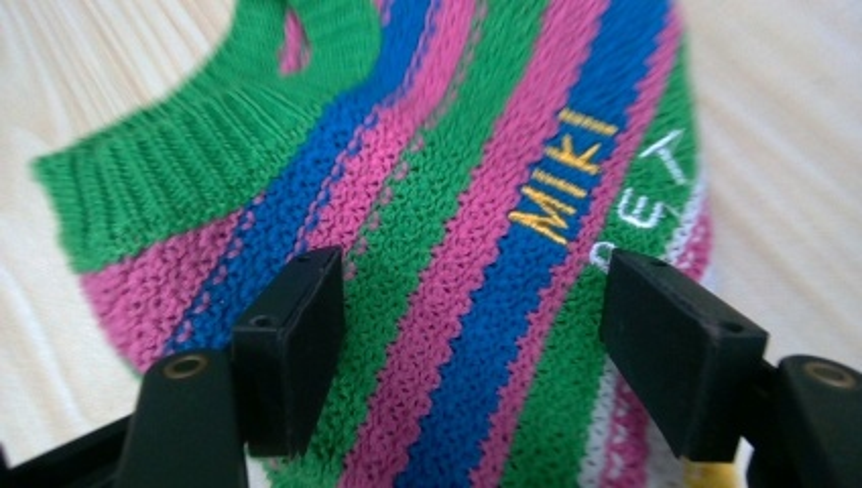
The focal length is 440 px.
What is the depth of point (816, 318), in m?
0.11
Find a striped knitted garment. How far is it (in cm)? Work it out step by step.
Pixel: (458, 141)
Endpoints: (64, 242), (708, 242)
Apparent size = 708 − 64 = 644 px
Physical size ≈ 16.8 cm
Depth = focal length × physical size ÷ apparent size = 440 × 16.8 ÷ 644 = 11.5 cm
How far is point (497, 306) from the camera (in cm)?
9.7
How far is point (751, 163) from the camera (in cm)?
12.4
